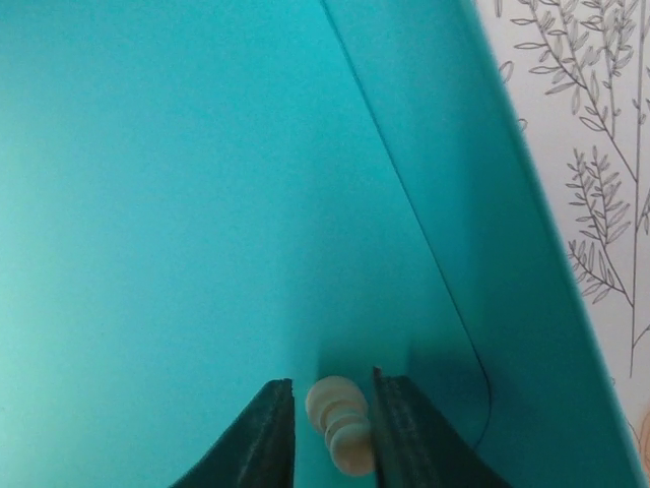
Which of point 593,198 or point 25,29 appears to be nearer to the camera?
point 25,29

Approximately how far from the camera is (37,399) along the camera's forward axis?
0.106m

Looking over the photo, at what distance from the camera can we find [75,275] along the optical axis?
0.104 meters

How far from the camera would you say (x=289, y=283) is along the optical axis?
11.5cm

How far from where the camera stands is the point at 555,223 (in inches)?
5.03

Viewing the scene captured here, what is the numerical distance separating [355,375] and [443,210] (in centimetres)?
5.1

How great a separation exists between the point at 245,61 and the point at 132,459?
104 mm

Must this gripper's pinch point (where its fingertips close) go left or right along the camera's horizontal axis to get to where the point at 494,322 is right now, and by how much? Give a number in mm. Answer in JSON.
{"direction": "right", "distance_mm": 44}

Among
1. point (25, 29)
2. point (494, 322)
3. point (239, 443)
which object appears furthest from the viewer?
point (494, 322)

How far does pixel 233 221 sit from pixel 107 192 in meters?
0.030

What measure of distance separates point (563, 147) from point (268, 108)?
0.086 m

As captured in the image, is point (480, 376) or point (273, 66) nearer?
point (273, 66)

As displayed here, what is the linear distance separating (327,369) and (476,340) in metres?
0.045

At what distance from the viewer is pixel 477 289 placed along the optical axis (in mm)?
121

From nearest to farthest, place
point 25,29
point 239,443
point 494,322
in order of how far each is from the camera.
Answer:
1. point 239,443
2. point 25,29
3. point 494,322

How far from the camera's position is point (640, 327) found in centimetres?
13.8

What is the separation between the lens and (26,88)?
9.8 centimetres

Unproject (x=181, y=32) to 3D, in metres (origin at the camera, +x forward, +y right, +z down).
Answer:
(0.102, -0.034, -0.050)

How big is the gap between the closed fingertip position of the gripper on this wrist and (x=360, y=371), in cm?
2.5

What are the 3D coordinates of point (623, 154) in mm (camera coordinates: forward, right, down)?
(130, 91, -27)

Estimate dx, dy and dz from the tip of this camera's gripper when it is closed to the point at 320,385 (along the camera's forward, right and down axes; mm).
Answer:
(18, -5, 2)

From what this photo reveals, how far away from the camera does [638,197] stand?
0.132 meters

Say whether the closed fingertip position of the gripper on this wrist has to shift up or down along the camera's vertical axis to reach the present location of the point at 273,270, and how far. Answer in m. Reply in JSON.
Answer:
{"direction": "up", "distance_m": 0.028}

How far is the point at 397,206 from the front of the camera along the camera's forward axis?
4.63 inches

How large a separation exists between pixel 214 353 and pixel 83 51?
0.254 ft

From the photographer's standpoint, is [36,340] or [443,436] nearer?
[443,436]

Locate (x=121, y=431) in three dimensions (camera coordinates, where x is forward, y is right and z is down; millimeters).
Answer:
(111, -52, 48)
